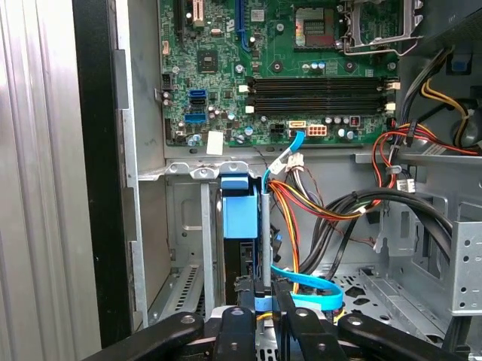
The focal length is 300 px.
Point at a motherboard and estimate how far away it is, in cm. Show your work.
Pixel: (258, 71)
Endpoints: (163, 73), (396, 73)
Span in the image = 396 - 163 = 233 px
True span ≈ 24.3 cm
Distance = focal length × true span / span in the image = 300 × 24.3 / 233 = 31.3 cm
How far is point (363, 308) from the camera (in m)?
0.273
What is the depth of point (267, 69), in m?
0.309
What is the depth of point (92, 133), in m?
0.161
